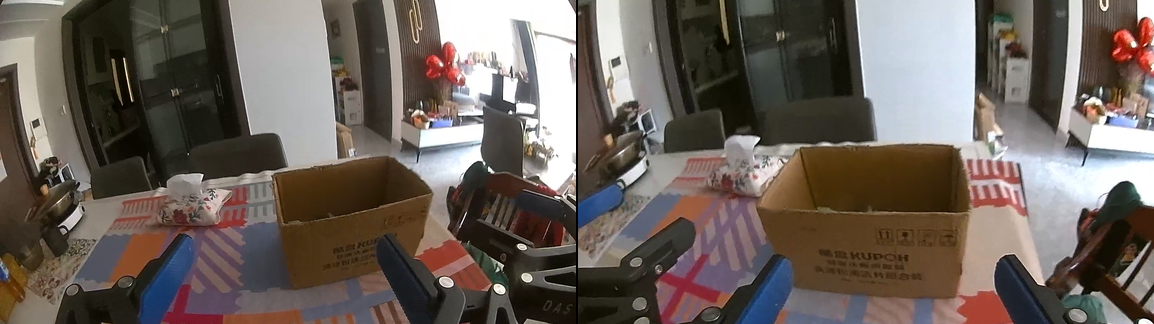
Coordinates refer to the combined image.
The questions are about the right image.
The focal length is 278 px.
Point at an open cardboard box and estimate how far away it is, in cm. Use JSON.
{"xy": [871, 222], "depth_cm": 26.7}
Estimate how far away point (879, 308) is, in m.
0.33
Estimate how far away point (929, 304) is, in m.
0.33
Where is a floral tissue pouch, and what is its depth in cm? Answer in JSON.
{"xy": [741, 171], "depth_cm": 55.5}
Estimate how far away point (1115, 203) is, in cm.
40.4
